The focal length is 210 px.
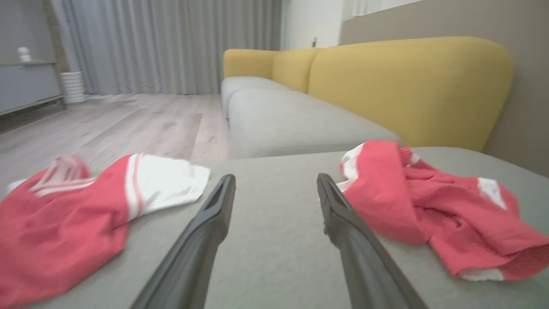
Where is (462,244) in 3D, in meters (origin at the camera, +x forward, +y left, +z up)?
(0.214, -0.198, -0.085)

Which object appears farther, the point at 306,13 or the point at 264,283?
the point at 306,13

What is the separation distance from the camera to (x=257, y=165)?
1.287ft

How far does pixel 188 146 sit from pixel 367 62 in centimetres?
118.0

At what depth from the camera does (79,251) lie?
180 mm

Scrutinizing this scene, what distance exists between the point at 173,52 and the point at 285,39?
5.648 feet

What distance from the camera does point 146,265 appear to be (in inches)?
7.57

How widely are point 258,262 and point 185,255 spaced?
15.0cm

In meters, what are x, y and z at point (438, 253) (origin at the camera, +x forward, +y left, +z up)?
(0.217, -0.173, -0.095)

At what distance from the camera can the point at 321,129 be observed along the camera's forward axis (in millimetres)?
704

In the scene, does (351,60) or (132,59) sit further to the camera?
(132,59)

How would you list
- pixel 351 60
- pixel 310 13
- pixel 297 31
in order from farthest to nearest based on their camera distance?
pixel 297 31
pixel 310 13
pixel 351 60

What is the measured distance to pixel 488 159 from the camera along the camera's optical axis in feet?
1.65

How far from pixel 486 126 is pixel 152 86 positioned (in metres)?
3.89

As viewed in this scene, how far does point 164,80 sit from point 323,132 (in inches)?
136.37

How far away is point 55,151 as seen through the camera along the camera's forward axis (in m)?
1.25

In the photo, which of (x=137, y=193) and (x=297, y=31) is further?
(x=297, y=31)

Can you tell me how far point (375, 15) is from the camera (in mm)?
1301

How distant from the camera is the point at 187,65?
128.05 inches

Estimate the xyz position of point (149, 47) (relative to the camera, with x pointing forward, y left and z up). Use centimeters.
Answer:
(306.0, 188.6, 174.3)

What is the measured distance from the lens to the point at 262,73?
8.806ft

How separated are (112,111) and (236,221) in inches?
105.01

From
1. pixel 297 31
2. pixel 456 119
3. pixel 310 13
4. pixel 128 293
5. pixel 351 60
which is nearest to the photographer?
pixel 128 293
